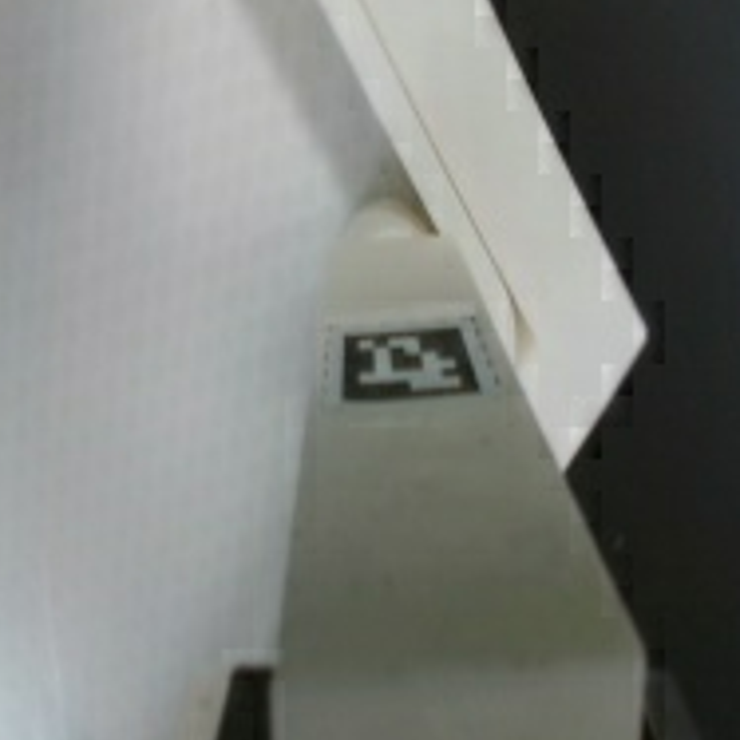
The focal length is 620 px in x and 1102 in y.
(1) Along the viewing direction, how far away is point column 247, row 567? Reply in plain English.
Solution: Looks like 18.9 centimetres.
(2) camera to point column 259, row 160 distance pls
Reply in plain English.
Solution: 17.0 centimetres or so.
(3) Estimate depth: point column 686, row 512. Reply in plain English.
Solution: Around 19.5 centimetres.
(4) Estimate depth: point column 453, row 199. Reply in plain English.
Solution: Point column 453, row 199 sits about 14.9 centimetres away.
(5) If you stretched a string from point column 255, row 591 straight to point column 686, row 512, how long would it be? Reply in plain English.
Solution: 13.6 centimetres
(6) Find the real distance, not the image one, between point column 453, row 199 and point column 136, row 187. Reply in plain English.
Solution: That's roughly 8.5 centimetres.
